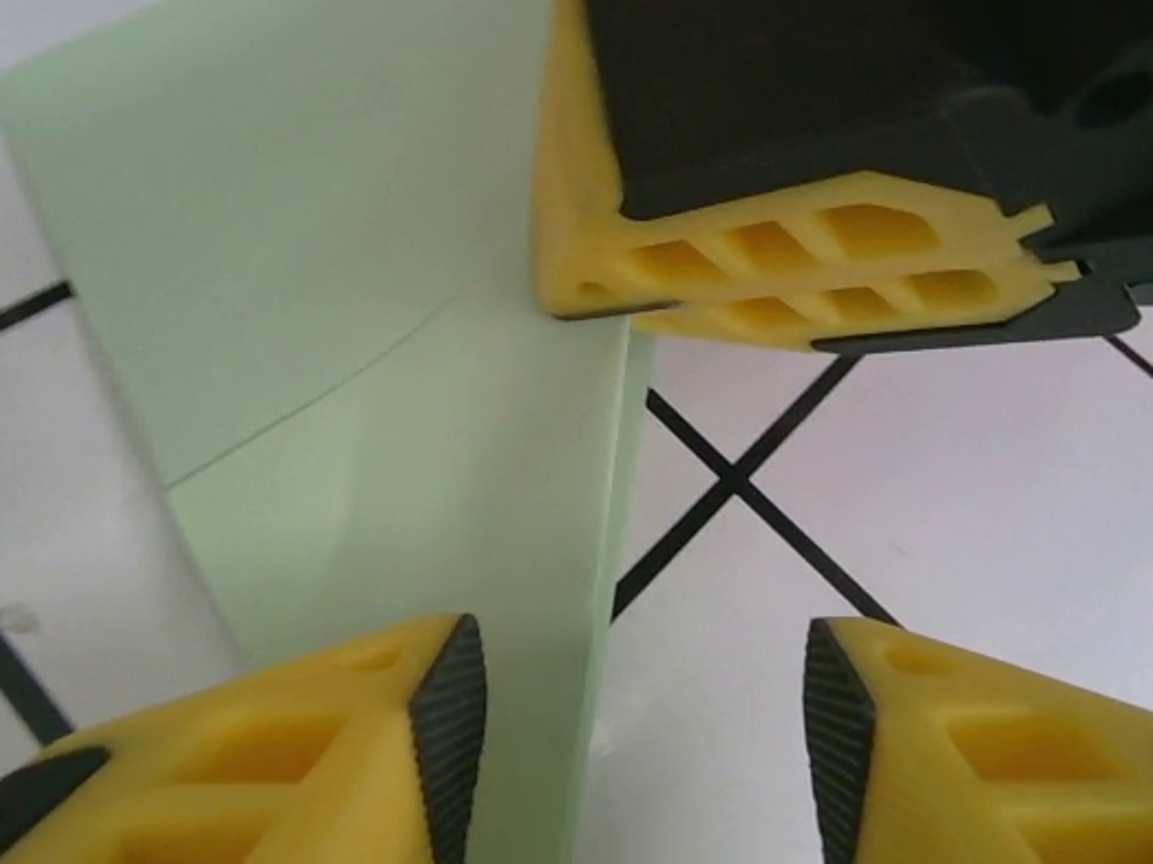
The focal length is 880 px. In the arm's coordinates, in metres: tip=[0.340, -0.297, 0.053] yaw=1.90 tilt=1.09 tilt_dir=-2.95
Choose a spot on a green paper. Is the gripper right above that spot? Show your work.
Green paper: at (274, 166)
Spot straight below the gripper: (572, 728)
Offset right in the image ≈ -0.063 m
Offset up in the image ≈ 0.098 m
Image right, in the arm's axes = (cos(yaw), sin(yaw)) = (cos(1.90), sin(1.90)) = (-0.323, 0.946)
Image up, in the arm's axes = (-sin(yaw), cos(yaw)) = (-0.946, -0.323)
Move = offset right × image right + offset up × image up = -0.063 × (-0.323, 0.946) + 0.098 × (-0.946, -0.323) = (-0.072, -0.091) m
Target = tip + move = (0.340, -0.297) + (-0.072, -0.091) = (0.268, -0.388) m
Length of the move = √((-0.072)² + (-0.091)²) = 0.116 m
Lined up (within 0.02 m)? 0.116 ≥ 0.02, so no
